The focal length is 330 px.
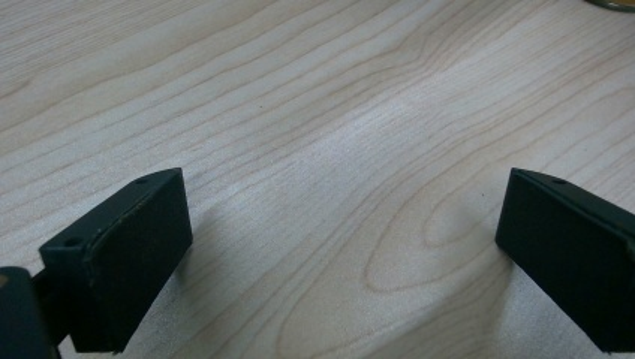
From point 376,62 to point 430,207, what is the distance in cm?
7.1

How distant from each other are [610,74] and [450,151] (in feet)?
0.301

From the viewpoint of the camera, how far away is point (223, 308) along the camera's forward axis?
10.1 centimetres

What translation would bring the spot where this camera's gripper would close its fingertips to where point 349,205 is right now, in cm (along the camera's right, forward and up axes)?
(0.2, 0.4, -0.2)

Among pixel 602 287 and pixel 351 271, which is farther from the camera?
pixel 351 271

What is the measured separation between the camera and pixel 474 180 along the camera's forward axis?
12.3cm

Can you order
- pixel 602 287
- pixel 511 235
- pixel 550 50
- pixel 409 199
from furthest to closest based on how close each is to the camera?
pixel 550 50, pixel 409 199, pixel 511 235, pixel 602 287

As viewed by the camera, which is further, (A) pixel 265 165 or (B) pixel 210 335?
(A) pixel 265 165

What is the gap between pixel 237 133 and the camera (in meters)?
0.129

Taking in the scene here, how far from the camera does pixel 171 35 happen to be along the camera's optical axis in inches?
5.98

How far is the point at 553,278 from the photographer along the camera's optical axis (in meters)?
0.076

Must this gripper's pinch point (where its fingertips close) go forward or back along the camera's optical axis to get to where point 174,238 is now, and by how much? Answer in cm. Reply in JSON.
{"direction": "back", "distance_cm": 2.9}

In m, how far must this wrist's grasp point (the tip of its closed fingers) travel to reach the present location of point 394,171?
0.025

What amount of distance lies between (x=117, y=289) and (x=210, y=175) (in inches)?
2.44

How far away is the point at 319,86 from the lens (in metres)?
0.141

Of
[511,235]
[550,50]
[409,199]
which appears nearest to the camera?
[511,235]

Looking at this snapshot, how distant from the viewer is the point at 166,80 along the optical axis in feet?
0.459

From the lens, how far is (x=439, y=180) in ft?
0.402

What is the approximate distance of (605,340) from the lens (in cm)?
6.4

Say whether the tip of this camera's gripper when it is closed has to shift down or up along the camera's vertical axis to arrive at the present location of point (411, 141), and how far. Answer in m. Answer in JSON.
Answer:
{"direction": "up", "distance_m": 0.023}

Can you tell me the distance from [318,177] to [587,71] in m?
0.136

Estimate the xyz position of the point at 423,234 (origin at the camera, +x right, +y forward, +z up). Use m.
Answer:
(0.037, 0.113, -0.019)

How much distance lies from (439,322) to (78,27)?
0.198 meters

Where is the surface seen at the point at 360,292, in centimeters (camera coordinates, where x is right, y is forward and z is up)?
(1.4, 10.4, -3.6)

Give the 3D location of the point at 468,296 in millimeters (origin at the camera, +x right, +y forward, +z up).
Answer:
(49, 105, -38)
